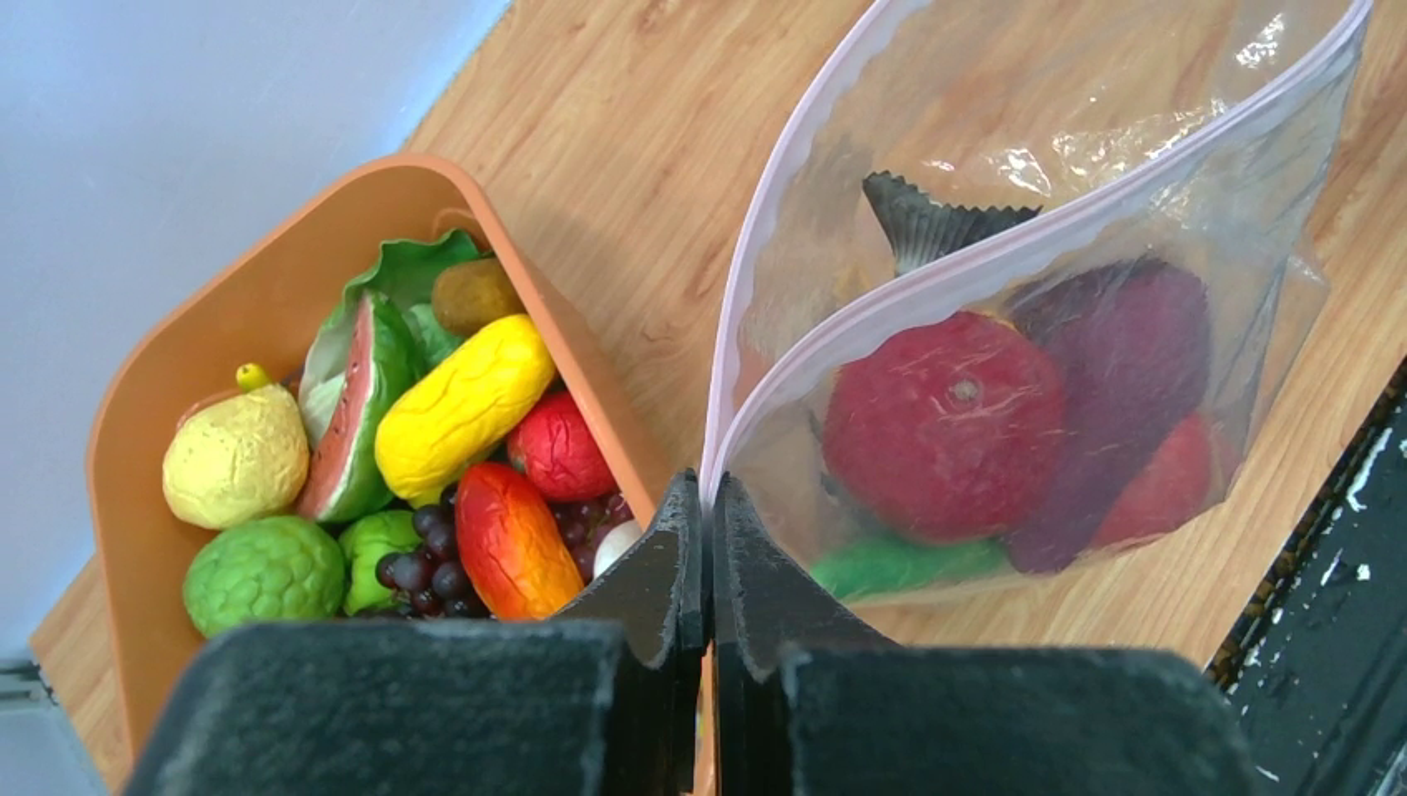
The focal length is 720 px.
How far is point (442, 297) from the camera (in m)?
0.387
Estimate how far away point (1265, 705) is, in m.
0.333
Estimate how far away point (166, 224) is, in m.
0.552
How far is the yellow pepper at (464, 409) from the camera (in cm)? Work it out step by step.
Actual size ≈ 4.8 cm
Edges: (432, 371), (493, 443)
Apparent size = sqrt((493 - 432)^2 + (443 - 371)^2) = 94 px
Depth = focal length * actual size / apparent size = 720 * 4.8 / 94 = 36.8 cm
